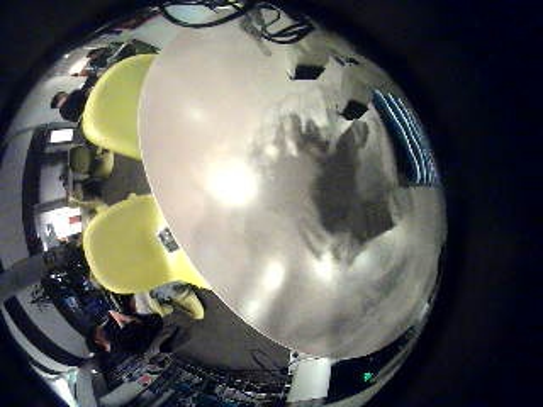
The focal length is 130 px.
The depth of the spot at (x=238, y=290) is 0.129 m.
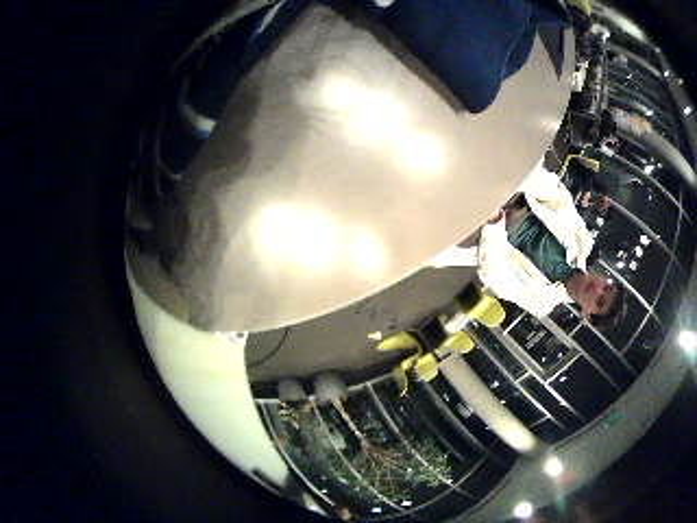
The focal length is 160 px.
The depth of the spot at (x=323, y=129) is 0.060 m.
